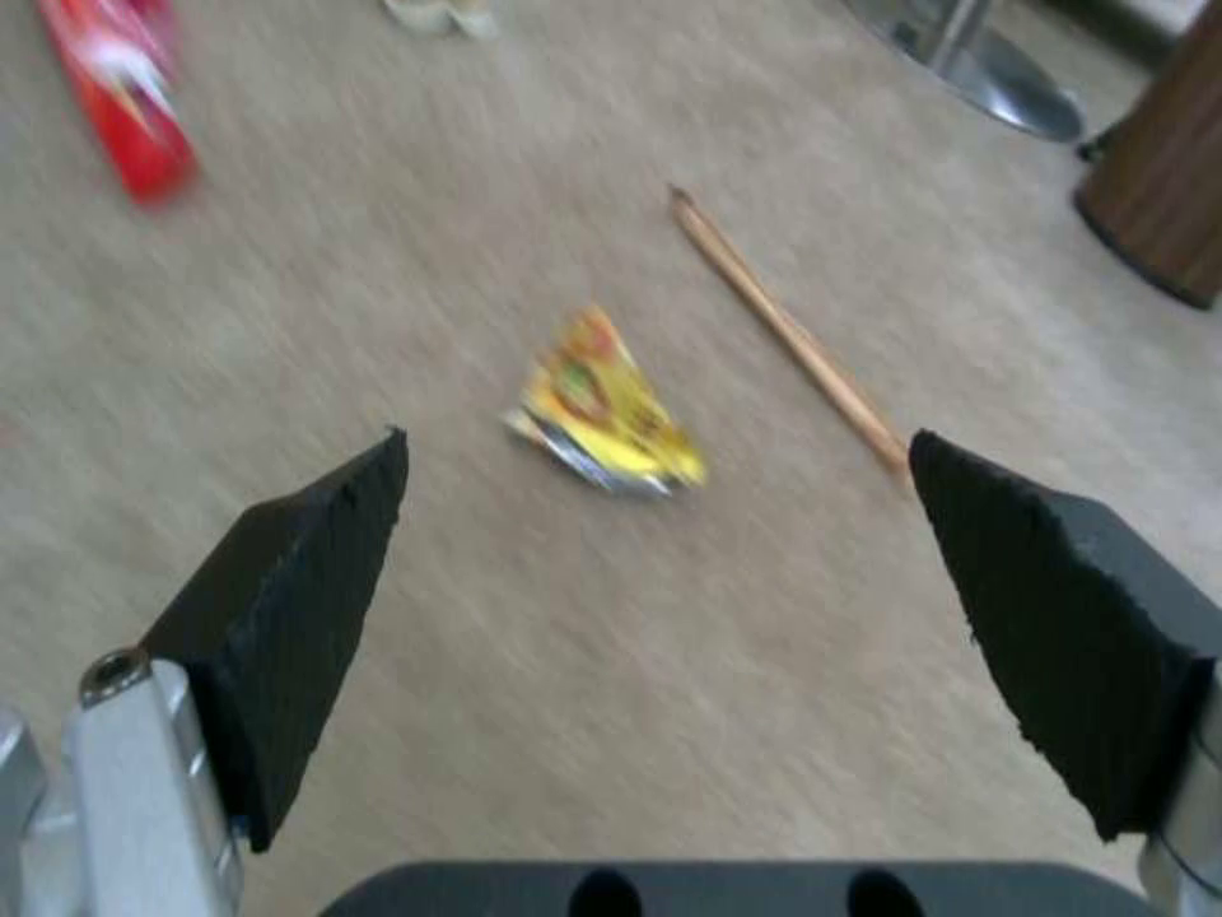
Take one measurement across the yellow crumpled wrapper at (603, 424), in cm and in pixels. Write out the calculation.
True size: about 6.6 cm
Edge pixels: (555, 457), (652, 391)
Apparent size = sqrt((652 - 555)^2 + (457 - 391)^2) = 117 px
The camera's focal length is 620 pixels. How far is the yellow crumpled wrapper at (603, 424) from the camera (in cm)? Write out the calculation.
Depth = focal length * true size / apparent size = 620 * 6.6 / 117 = 35.0 cm
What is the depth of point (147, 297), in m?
0.34
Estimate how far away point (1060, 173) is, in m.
1.00
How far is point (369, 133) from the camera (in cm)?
47.4
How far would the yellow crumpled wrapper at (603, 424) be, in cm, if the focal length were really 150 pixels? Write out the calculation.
Depth = focal length * true size / apparent size = 150 * 6.6 / 117 = 8.5 cm
